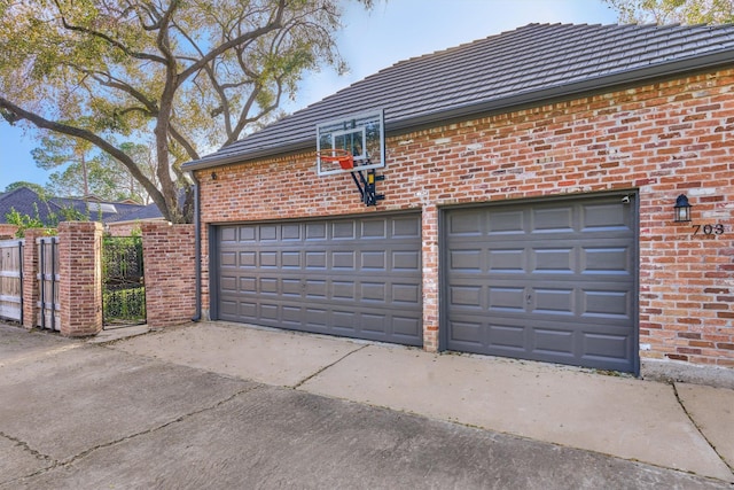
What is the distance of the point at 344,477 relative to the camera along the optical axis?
2.63m

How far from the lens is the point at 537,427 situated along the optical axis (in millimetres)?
3207

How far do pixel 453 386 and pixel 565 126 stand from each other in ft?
10.6

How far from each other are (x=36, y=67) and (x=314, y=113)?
8278mm

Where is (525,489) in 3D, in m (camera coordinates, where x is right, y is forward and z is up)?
(1.01, 2.45, -1.56)

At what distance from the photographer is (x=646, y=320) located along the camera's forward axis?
411 cm

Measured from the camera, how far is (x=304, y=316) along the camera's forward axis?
6676 millimetres

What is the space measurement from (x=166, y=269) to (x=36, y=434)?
427 cm

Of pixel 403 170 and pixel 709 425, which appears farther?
pixel 403 170

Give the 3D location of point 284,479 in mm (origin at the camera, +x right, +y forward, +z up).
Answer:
(-562, 2625, -1603)

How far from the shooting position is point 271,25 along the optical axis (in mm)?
12680

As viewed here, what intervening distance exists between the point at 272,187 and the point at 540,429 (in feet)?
17.8

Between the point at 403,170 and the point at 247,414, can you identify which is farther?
the point at 403,170

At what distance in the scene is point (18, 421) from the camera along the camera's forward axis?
3.56 meters

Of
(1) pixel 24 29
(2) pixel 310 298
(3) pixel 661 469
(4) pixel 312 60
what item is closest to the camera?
(3) pixel 661 469

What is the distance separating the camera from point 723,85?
379cm

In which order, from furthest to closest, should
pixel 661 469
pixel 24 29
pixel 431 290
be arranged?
pixel 24 29 > pixel 431 290 > pixel 661 469

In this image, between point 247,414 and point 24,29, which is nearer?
point 247,414

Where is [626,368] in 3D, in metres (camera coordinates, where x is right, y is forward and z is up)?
(2.91, 4.30, -1.39)

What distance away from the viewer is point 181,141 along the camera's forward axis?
15141 millimetres

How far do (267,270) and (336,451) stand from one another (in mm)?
4578

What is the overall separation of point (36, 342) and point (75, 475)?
16.9ft

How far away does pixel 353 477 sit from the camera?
2625mm
